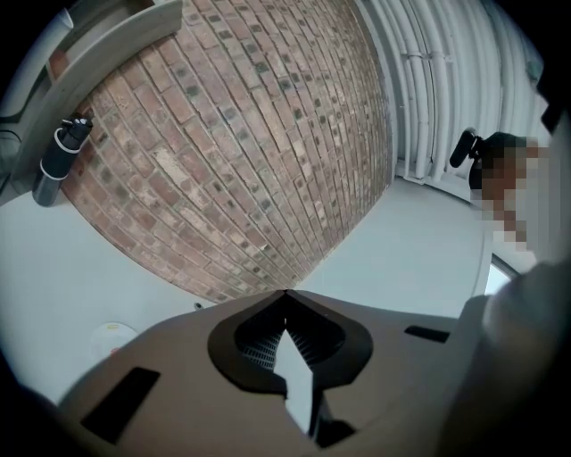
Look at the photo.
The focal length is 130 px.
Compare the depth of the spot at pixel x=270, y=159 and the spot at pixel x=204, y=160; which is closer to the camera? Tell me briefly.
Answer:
I'd say the spot at pixel x=204, y=160.
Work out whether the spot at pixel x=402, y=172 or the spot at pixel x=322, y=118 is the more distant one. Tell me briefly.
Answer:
The spot at pixel x=402, y=172, I'd say.
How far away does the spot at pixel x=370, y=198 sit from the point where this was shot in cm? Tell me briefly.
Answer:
Approximately 102.6 centimeters.
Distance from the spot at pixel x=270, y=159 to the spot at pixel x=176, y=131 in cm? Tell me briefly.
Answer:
I get 31.0 centimeters.
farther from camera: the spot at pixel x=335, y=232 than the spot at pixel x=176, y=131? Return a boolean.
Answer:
true
